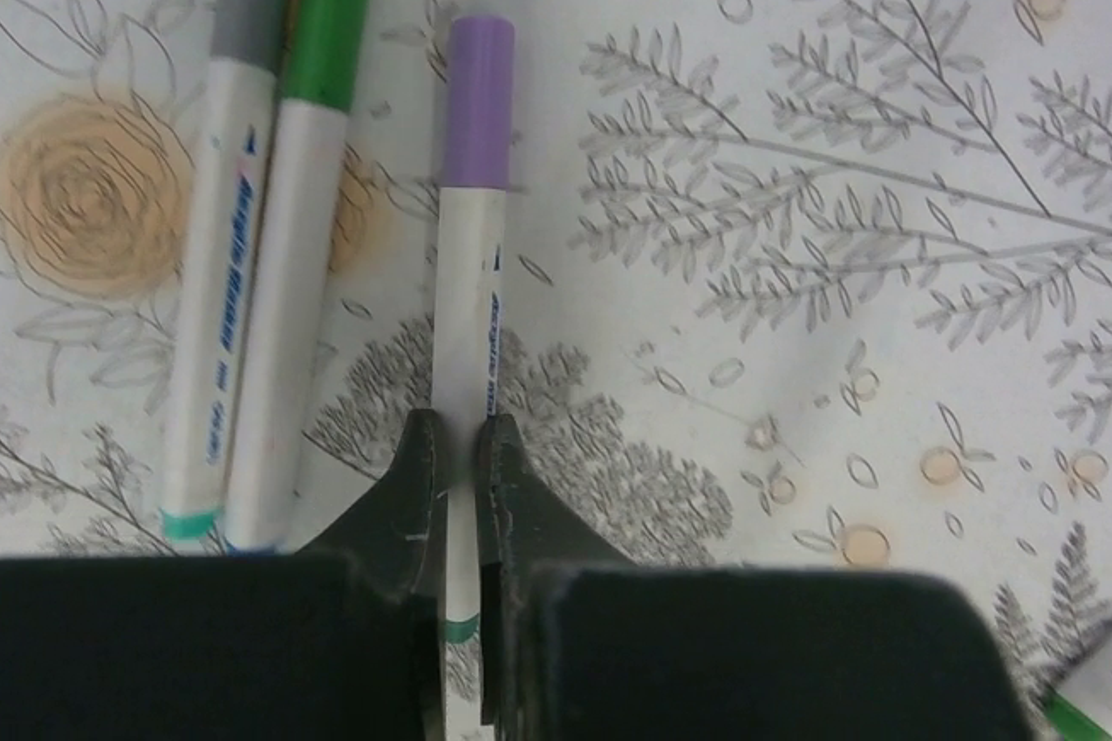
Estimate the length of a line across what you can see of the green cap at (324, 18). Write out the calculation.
Physical size ≈ 1.2 cm
Opposite edges: (295, 14), (364, 25)
Size in pixels = √((364 - 295)² + (25 - 14)²) = 70 px
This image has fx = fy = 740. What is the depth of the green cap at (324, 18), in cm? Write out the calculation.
Depth = focal length × physical size / size in pixels = 740 × 1.2 / 70 = 12.7 cm
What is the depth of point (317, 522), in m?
0.157
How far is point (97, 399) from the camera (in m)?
0.150
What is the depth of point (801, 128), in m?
0.146
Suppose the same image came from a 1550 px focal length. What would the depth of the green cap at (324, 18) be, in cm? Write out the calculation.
Depth = focal length × physical size / size in pixels = 1550 × 1.2 / 70 = 26.6 cm
